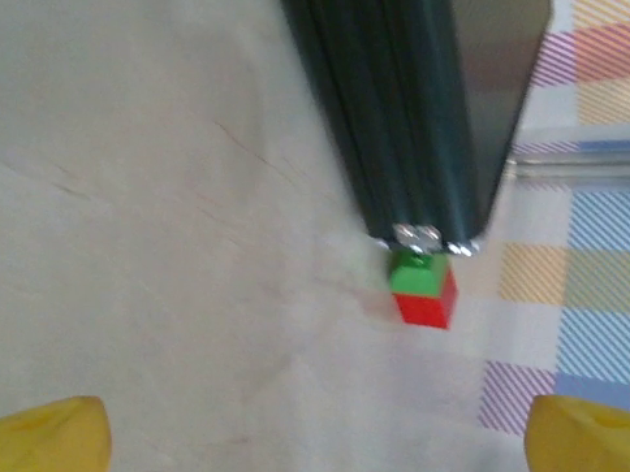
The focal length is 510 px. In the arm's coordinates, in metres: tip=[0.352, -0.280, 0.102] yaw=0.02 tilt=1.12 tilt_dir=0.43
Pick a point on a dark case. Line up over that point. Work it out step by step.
Dark case: at (418, 14)
Where the gripper would land: (36, 357)
Error right in the image ≈ 0.107 m
Error up in the image ≈ 0.104 m
Image right, in the arm's axes = (cos(yaw), sin(yaw)) = (cos(0.02), sin(0.02)) = (1.000, 0.020)
Image up, in the arm's axes = (-sin(yaw), cos(yaw)) = (-0.020, 1.000)
Move = error right × image right + error up × image up = 0.107 × (1.000, 0.020) + 0.104 × (-0.020, 1.000) = (0.105, 0.106) m
Goal = tip + move = (0.352, -0.280) + (0.105, 0.106) = (0.457, -0.174) m
Length of the move = √(0.105² + 0.106²) = 0.149 m
Lined up to begin with (within 0.02 m)? 0.149 ≥ 0.02, so no
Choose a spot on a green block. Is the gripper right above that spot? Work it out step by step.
Green block: at (418, 275)
Where the gripper would land: (36, 357)
Error right in the image ≈ 0.228 m
Error up in the image ≈ -0.013 m (measured parallel to the ground, though from here the point appears above the landing spot)
Image right, in the arm's axes = (cos(yaw), sin(yaw)) = (cos(0.02), sin(0.02)) = (1.000, 0.020)
Image up, in the arm's axes = (-sin(yaw), cos(yaw)) = (-0.020, 1.000)
Move = error right × image right + error up × image up = 0.228 × (1.000, 0.020) + (-0.013) × (-0.020, 1.000) = (0.228, -0.008) m
Goal = tip + move = (0.352, -0.280) + (0.228, -0.008) = (0.580, -0.288) m
Length of the move = √(0.228² + (-0.008)²) = 0.228 m
Lined up (within 0.02 m)? 0.228 ≥ 0.02, so no
